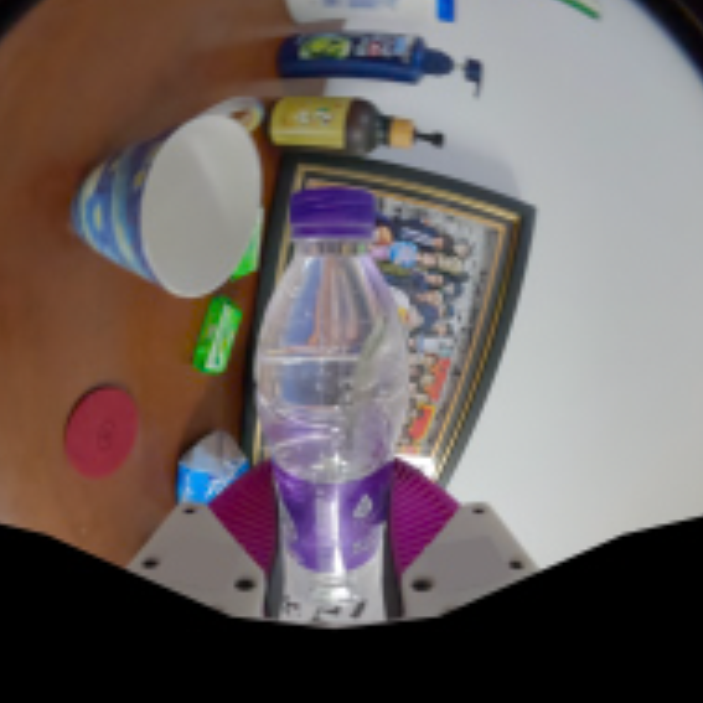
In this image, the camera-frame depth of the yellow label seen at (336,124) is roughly 276 millimeters.
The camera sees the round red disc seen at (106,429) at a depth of 211 millimeters.
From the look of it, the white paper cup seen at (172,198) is 120 millimeters from the camera.
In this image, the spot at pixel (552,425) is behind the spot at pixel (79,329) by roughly 338 millimeters.
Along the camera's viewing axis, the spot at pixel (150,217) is 112 millimeters out.
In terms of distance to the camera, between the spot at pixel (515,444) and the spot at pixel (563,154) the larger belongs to the spot at pixel (515,444).
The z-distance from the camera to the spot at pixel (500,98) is 346 millimeters.
